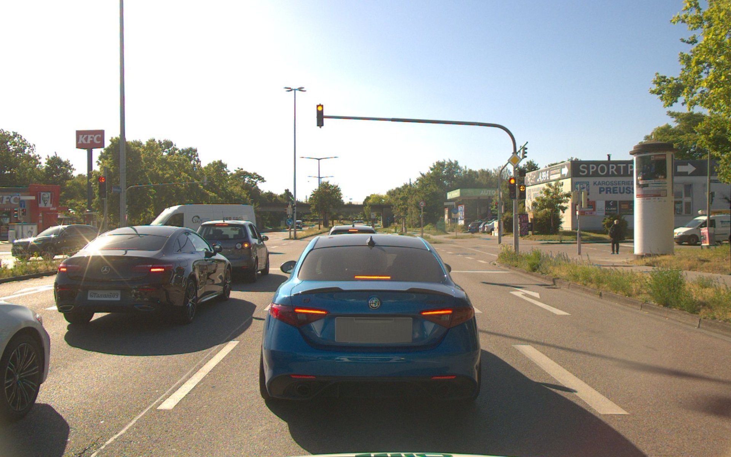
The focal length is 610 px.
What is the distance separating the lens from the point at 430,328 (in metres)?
4.64

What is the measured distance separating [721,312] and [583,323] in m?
2.14

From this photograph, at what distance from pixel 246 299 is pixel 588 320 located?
6.54 m

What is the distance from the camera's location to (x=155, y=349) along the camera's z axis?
7.60 meters

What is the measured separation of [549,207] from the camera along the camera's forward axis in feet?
173

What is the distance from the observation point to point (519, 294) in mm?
14281

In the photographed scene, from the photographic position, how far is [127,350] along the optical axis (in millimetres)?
7587

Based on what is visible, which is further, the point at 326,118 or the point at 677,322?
the point at 326,118

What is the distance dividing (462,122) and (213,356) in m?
19.2

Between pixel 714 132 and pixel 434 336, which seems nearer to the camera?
pixel 434 336

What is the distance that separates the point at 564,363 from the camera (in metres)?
7.15

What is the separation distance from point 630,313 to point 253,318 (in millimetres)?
6822

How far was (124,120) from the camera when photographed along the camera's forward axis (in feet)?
83.7

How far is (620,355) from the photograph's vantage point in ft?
24.7

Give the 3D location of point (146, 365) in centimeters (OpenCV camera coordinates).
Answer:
(-243, 145, 663)

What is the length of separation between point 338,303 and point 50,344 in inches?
98.6

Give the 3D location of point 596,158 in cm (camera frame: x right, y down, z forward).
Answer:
(2036, -574, 5565)

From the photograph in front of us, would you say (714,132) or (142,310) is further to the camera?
(714,132)

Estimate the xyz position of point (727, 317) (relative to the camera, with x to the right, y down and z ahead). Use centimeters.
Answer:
(555, 138, 958)

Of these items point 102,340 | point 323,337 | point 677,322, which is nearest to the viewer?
point 323,337

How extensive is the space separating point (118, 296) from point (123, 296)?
0.06m

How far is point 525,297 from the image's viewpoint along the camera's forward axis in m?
13.6

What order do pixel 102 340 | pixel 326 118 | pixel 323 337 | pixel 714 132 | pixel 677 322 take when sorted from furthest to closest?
pixel 326 118 → pixel 714 132 → pixel 677 322 → pixel 102 340 → pixel 323 337
